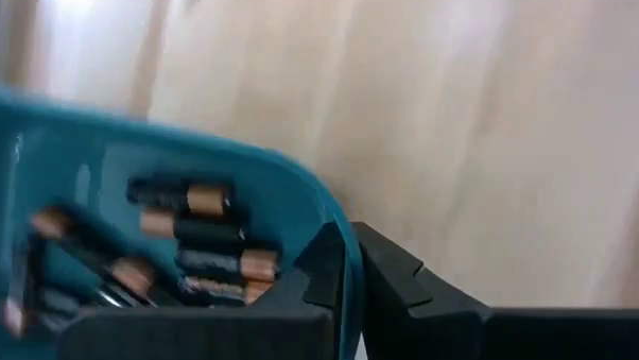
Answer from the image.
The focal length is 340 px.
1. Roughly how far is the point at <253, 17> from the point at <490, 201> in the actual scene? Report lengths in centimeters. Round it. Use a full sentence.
The vector from the point at <253, 17> to the point at <490, 201> has a length of 14 cm.
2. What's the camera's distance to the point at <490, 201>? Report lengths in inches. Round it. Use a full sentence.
The distance from the camera to the point at <490, 201> is 6 in.
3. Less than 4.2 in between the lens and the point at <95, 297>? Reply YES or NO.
NO.
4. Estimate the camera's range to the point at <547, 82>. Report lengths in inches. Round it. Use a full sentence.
Along the camera's viewing axis, the point at <547, 82> is 6 in out.
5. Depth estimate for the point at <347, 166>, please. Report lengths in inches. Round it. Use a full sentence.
Along the camera's viewing axis, the point at <347, 166> is 6 in out.
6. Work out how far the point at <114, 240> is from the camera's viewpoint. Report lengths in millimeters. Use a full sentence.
The point at <114, 240> is at a depth of 159 mm.
